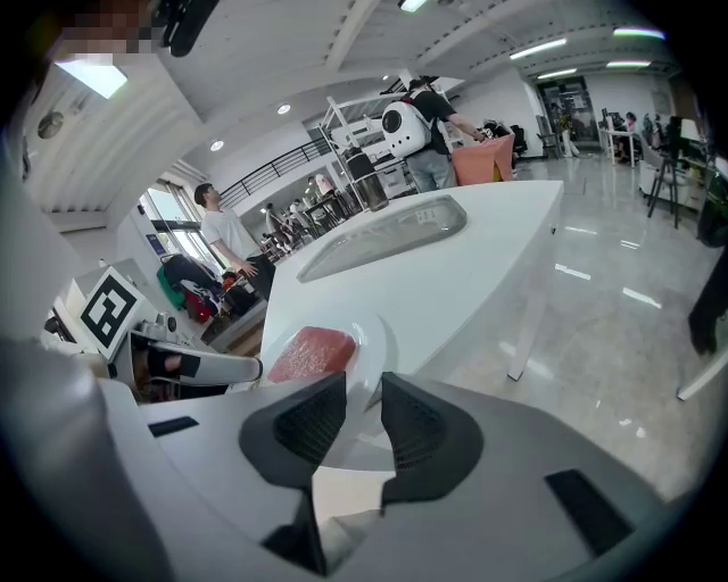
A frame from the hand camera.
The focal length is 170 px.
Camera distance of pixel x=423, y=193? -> 53.8 centimeters
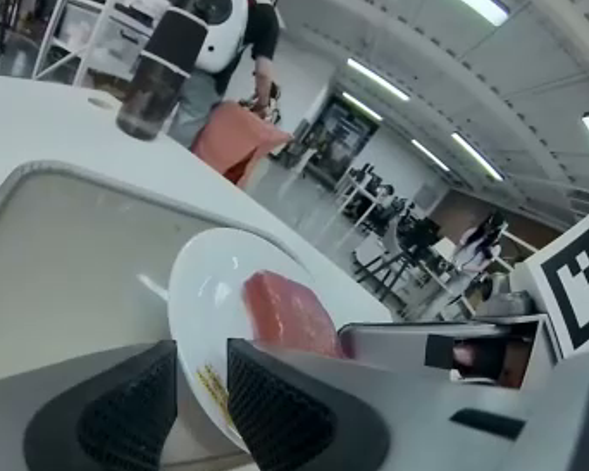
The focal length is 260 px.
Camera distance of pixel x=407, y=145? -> 500.7 centimeters
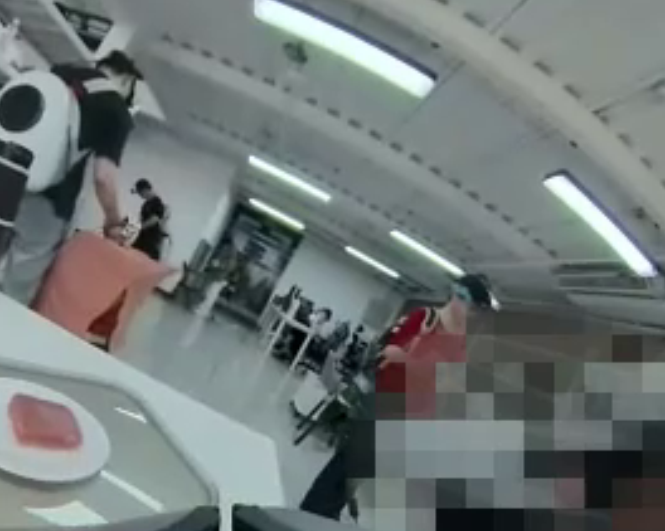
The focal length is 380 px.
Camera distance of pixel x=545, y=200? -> 350.0 centimeters
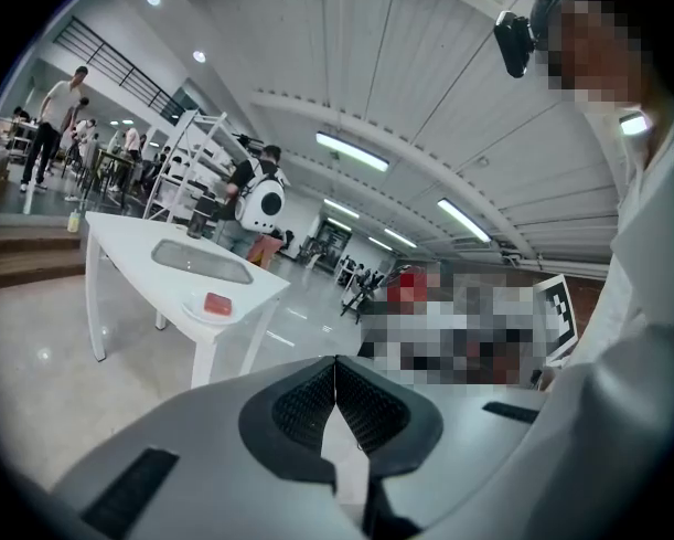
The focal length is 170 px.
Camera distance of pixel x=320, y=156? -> 335.5 centimeters
